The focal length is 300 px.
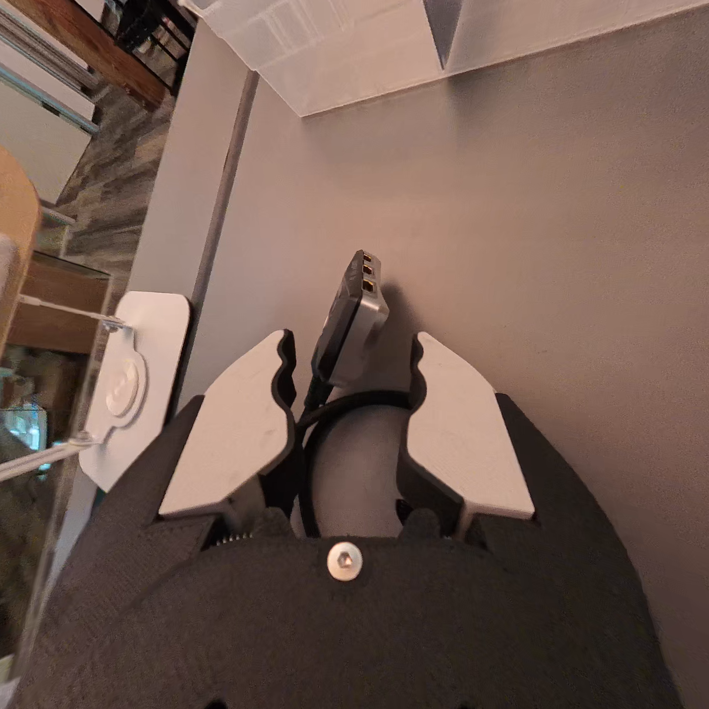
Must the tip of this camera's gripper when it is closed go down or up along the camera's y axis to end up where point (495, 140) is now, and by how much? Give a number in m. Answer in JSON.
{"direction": "up", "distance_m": 0.117}

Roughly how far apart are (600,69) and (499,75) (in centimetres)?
5.3

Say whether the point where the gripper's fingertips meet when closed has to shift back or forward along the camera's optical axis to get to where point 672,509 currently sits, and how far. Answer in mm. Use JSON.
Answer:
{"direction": "back", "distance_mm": 28}

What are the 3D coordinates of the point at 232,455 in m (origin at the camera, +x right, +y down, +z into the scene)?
(-0.030, 0.025, 0.072)

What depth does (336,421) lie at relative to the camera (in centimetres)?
19.9

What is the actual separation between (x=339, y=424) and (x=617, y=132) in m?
0.21

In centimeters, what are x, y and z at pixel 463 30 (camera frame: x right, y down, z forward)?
(6.2, -18.4, 16.9)

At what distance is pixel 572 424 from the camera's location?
136 mm

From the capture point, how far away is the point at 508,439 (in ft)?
0.25

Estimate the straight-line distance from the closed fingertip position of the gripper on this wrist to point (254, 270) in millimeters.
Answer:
166

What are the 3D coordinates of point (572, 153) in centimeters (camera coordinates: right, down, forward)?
(11.4, -10.5, 15.5)

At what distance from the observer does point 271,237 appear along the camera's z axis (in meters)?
0.26

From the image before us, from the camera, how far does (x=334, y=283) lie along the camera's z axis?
219mm

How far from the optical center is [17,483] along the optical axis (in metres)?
2.60

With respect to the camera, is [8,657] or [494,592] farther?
[8,657]

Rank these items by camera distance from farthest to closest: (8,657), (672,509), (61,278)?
(8,657) → (61,278) → (672,509)

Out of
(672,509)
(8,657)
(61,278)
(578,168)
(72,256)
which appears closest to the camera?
(672,509)

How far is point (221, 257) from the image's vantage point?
0.30 metres

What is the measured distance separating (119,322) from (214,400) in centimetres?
33.8

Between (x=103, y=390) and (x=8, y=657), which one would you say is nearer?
(x=103, y=390)

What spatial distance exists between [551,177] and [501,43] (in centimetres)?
8.9

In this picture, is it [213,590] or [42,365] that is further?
[42,365]

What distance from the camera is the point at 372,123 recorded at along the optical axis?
22.6 cm

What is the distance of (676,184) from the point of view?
13.2cm

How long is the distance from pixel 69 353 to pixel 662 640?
2949 millimetres

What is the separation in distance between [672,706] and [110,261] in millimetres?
3024

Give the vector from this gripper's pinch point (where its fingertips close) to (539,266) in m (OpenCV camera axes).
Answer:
(0.096, -0.036, 0.010)
